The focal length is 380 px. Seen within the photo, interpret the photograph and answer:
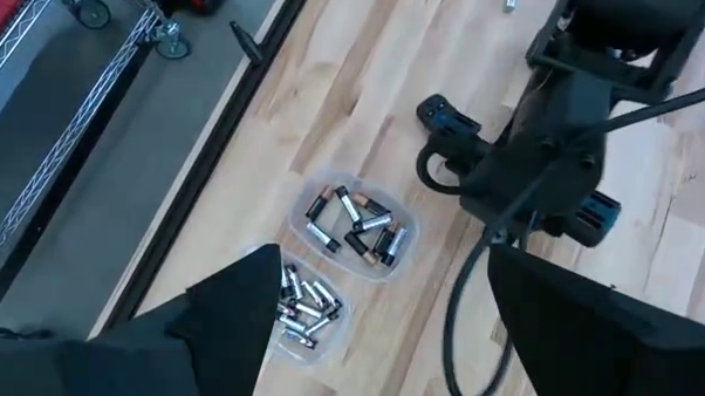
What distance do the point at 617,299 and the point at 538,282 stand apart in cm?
1.5

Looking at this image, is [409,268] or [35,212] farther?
[35,212]

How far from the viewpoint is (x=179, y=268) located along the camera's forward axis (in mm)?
506

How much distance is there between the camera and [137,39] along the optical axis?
4.769 ft

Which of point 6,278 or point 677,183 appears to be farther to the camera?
point 6,278

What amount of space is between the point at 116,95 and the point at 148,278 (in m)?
1.29

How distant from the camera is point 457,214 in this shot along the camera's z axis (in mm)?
493

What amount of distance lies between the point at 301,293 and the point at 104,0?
175.7 cm

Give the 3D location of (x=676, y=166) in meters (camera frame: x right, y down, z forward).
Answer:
(0.411, -0.039, 0.474)

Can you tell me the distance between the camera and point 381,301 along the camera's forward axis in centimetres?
47.1

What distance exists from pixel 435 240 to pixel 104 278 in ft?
4.07

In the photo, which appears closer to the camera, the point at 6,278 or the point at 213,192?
the point at 213,192

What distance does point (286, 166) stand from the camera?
1.749ft

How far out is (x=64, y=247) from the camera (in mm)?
1320

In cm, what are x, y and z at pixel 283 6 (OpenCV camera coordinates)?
(-10.1, -28.3, 55.8)

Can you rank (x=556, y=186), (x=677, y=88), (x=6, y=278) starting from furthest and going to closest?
(x=6, y=278) → (x=677, y=88) → (x=556, y=186)

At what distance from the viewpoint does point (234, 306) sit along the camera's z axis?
0.243ft

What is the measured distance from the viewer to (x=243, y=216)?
20.50 inches

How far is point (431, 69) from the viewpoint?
518 mm

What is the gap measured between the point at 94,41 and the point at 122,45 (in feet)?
0.42

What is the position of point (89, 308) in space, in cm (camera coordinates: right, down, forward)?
(-86.6, 36.4, 123.9)

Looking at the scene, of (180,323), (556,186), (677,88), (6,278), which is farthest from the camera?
(6,278)

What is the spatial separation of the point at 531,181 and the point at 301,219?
303 millimetres
